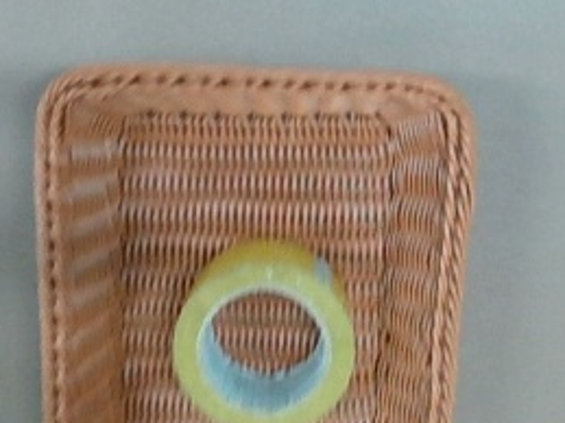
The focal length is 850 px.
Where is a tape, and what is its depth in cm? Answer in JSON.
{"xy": [267, 413], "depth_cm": 51.7}
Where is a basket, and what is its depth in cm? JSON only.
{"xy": [55, 343], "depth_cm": 48.8}
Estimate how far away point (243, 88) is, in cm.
47.9
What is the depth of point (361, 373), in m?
0.55
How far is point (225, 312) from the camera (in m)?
0.54
